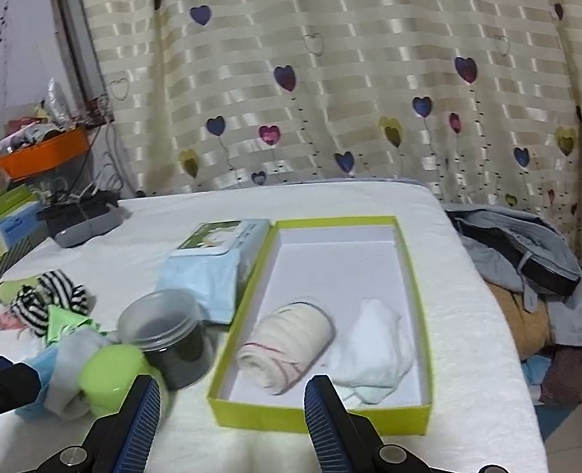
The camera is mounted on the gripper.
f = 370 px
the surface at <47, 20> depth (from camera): 77.8 centimetres
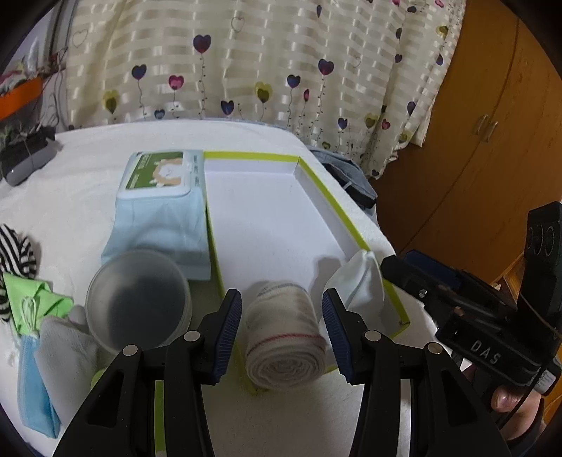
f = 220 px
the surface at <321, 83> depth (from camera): 63.8 centimetres
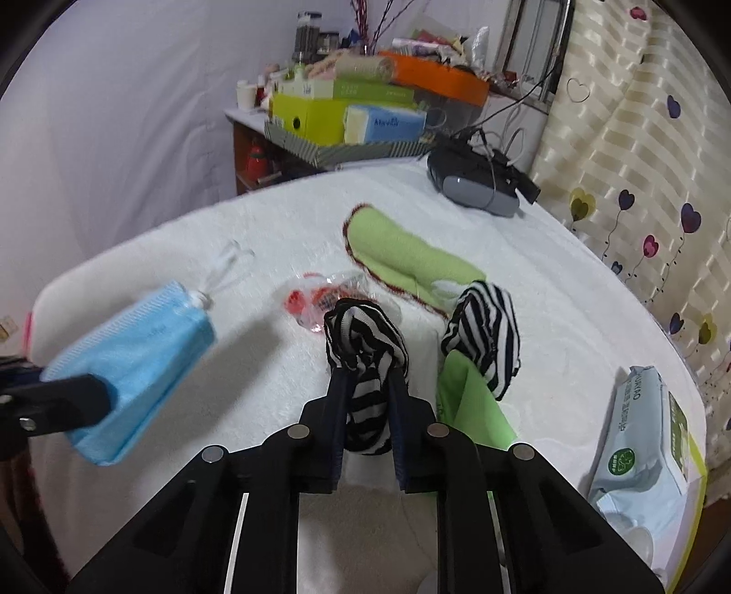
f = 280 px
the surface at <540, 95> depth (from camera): 45.3 centimetres
